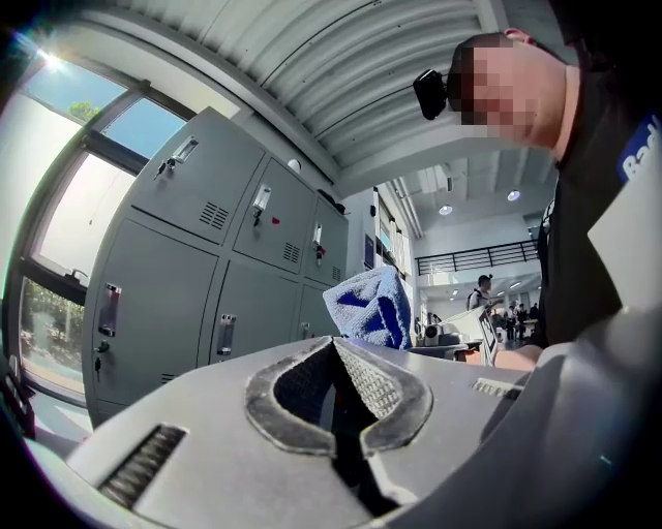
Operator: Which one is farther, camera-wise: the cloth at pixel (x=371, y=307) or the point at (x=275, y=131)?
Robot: The point at (x=275, y=131) lies farther out.
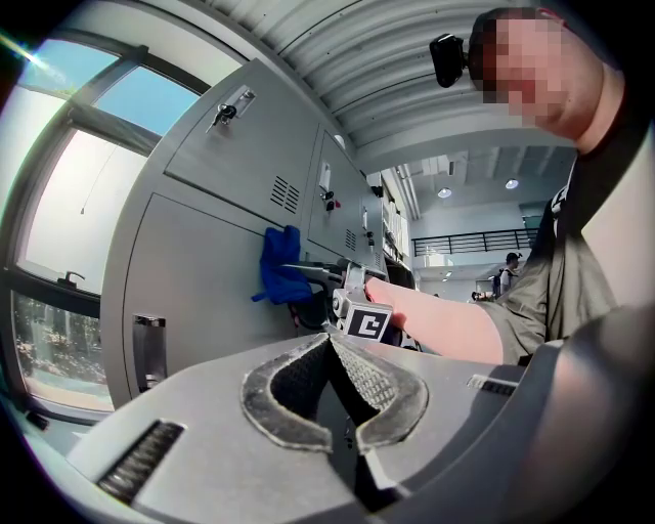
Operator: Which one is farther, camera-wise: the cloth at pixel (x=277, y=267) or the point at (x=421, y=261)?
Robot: The point at (x=421, y=261) lies farther out.
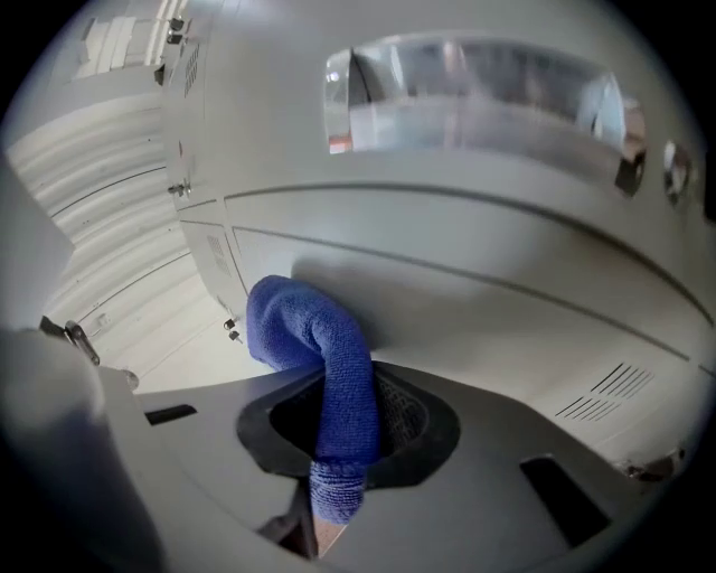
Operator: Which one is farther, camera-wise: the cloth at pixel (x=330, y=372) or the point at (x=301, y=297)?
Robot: The point at (x=301, y=297) lies farther out.
